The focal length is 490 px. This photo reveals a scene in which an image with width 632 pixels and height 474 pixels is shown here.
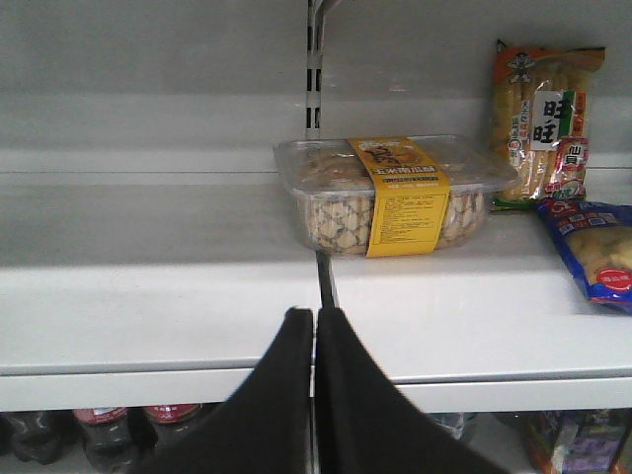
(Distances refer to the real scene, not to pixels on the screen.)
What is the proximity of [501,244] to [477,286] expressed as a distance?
96 mm

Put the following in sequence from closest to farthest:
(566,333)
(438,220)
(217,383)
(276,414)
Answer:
1. (276,414)
2. (217,383)
3. (566,333)
4. (438,220)

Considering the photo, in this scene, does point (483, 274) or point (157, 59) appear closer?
point (483, 274)

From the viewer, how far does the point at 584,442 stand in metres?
0.544

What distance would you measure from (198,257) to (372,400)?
456 millimetres

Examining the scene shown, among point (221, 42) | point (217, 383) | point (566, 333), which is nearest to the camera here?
point (217, 383)

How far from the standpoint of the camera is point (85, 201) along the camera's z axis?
24.80 inches

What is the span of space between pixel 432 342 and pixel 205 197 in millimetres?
366

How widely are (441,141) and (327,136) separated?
15.7cm

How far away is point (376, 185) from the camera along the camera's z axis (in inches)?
17.97

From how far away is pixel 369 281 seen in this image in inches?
18.63

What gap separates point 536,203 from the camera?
1.972ft

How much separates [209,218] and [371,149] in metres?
0.213

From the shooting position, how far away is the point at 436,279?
478 millimetres

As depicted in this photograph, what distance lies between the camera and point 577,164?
1.949 ft

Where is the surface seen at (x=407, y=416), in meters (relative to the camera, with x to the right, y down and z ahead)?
(0.013, 0.029, 0.073)

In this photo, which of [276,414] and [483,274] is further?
[483,274]

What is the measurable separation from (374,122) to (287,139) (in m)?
0.119

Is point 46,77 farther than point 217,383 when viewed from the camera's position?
Yes

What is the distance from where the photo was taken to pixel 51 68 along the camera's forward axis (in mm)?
599

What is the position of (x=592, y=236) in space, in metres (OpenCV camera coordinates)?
(0.274, 0.015, 0.492)

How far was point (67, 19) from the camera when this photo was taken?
1.884ft

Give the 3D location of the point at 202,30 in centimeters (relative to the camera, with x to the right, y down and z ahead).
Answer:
(-13.9, -22.9, 58.5)
